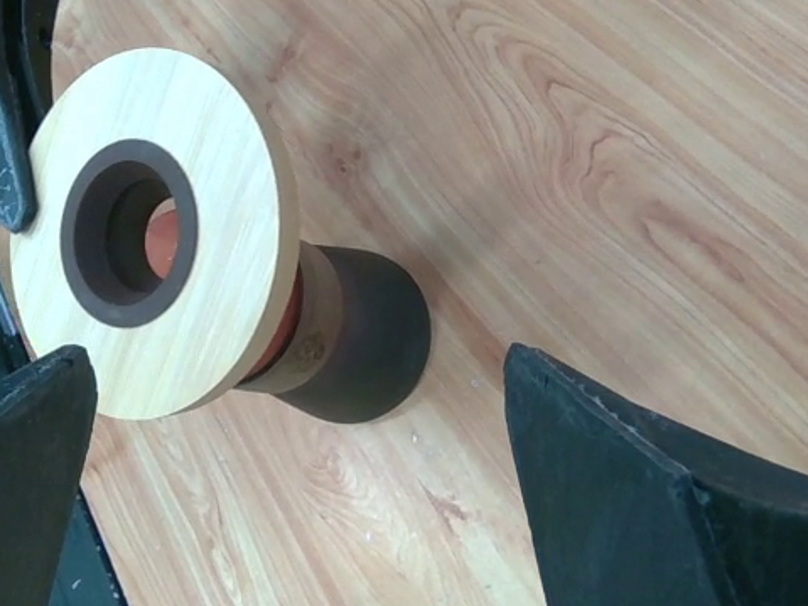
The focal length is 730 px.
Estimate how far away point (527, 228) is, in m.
0.346
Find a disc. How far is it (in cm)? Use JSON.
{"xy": [150, 137], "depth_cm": 22.9}
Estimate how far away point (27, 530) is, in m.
0.114
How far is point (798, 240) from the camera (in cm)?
28.4
